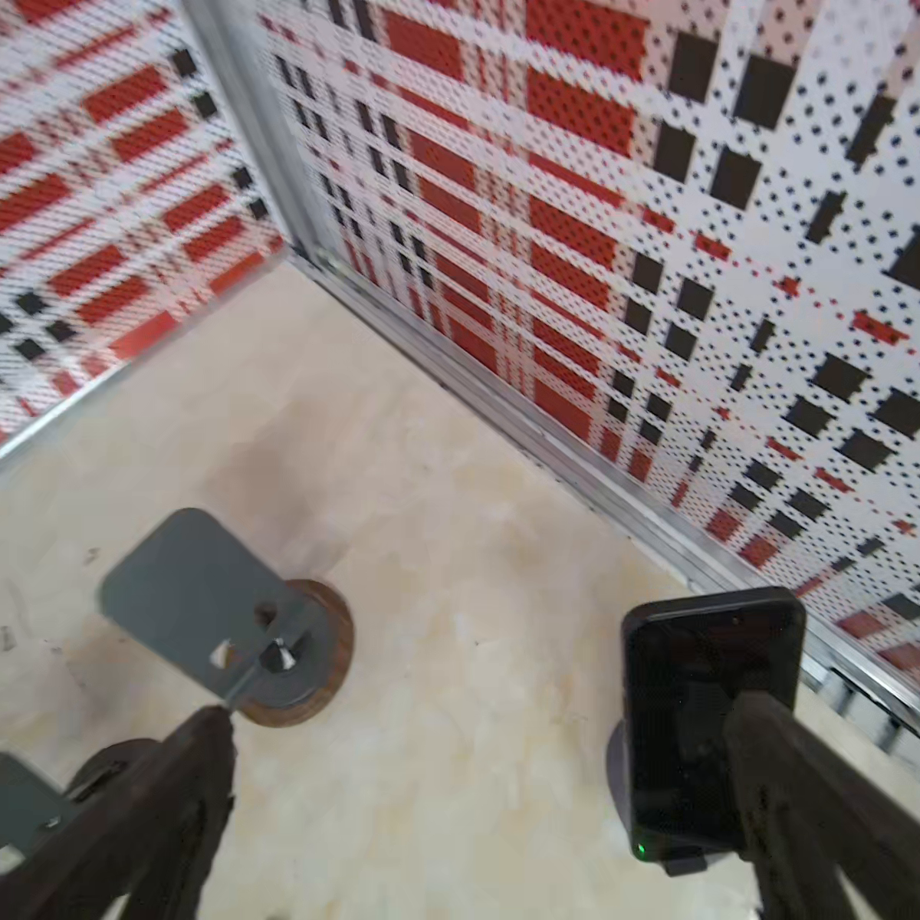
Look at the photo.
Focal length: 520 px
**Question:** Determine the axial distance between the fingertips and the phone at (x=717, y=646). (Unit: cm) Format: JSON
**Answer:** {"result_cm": 8.6}

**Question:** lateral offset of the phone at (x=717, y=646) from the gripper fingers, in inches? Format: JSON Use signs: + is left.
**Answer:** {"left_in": -3.7}

